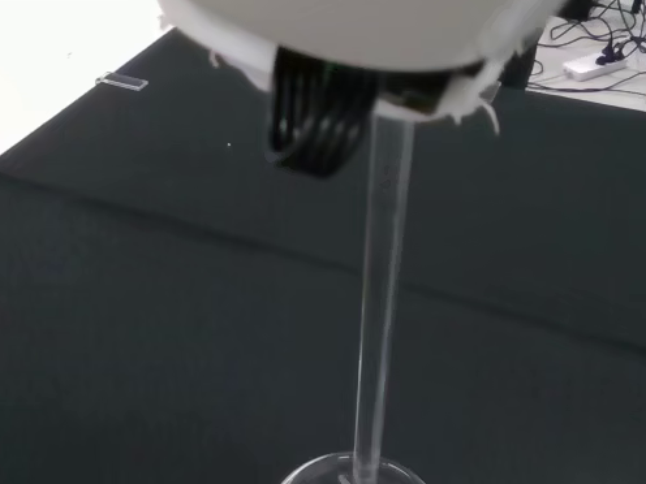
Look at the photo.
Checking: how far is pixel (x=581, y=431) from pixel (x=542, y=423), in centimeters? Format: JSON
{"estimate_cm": 2.1}

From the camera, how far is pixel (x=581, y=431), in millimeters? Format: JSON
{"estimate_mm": 453}

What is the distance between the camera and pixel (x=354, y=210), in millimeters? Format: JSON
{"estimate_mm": 613}

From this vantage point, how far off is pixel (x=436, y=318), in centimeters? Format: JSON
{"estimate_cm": 52.1}

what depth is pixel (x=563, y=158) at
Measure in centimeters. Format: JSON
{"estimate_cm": 69.0}

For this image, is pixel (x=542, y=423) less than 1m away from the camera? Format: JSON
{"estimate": true}

